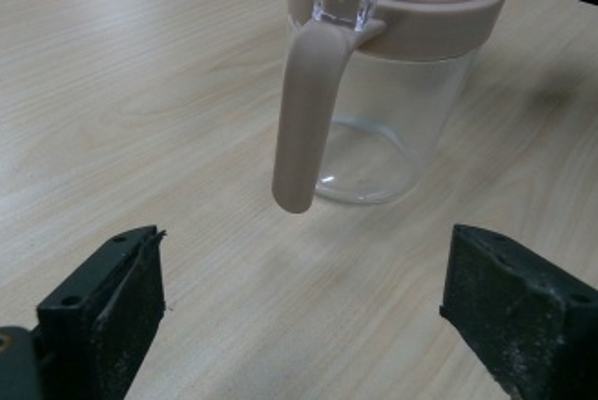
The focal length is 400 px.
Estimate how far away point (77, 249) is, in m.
0.165
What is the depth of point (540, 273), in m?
0.071
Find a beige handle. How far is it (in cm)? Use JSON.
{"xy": [325, 42], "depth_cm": 11.5}
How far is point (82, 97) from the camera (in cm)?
23.7
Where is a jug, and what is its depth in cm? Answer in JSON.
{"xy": [391, 50], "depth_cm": 13.0}
